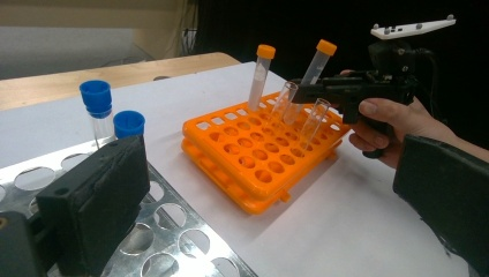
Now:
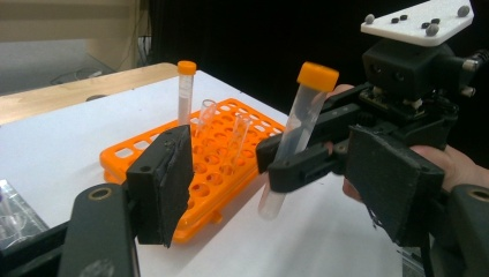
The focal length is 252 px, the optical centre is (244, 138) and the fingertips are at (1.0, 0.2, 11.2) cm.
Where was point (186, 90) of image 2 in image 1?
[261, 73]
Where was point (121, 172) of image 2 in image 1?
[205, 142]
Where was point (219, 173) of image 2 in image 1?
[291, 155]
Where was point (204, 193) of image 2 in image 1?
[280, 170]
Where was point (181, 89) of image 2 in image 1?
[257, 72]
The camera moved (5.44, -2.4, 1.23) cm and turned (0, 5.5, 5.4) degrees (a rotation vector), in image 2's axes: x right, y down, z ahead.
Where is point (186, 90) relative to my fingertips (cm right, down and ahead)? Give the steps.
In image 1: (261, 73)
Lens distortion: small
Without the rotation = (261, 73) rotated by (0, -5.5, -5.4) degrees = (231, 73)
Disparity in x = 231 - 186 = 45 px
Pixels from centre = 231 - 244 = -13 px
Depth = (focal length * move right - pixels from centre * move ahead) / disparity = (252 * 5.44 - (-13) * 1.23) / 45 = (1370.88 - (-15.99)) / 45 = 1386.87 / 45 = 30.8 cm
Right of the camera = (x - centre x) * depth / focal length = (186 - 244) * 30.8 / 252 = -7.1 cm
Down from the camera = (y - centre y) * depth / focal length = (90 - 138) * 30.8 / 252 = -5.9 cm
From the fingertips = (right, down, depth) - fingertips = (-7.1, -5.9, 30.8) - (1.0, 0.2, 11.2) = (-8.1, -6.1, 19.6) cm
Would closing now pinch that exact spot? no
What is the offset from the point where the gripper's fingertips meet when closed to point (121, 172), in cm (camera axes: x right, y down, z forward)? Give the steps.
In image 1: (205, 142)
Lens distortion: small
Without the rotation = (205, 142) rotated by (0, -5.5, -5.4) degrees = (180, 147)
Disparity in x = 180 - 121 = 59 px
Pixels from centre = 180 - 244 = -64 px
Depth = (focal length * move right - pixels from centre * move ahead) / disparity = (252 * 5.44 - (-64) * 1.23) / 59 = (1370.88 - (-78.72)) / 59 = 1449.6 / 59 = 24.6 cm
Right of the camera = (x - centre x) * depth / focal length = (121 - 244) * 24.6 / 252 = -12.0 cm
Down from the camera = (y - centre y) * depth / focal length = (172 - 138) * 24.6 / 252 = 3.3 cm
From the fingertips = (right, down, depth) - fingertips = (-12.0, 3.3, 24.6) - (1.0, 0.2, 11.2) = (-13.0, 3.1, 13.4) cm
Would closing now pinch that exact spot? no
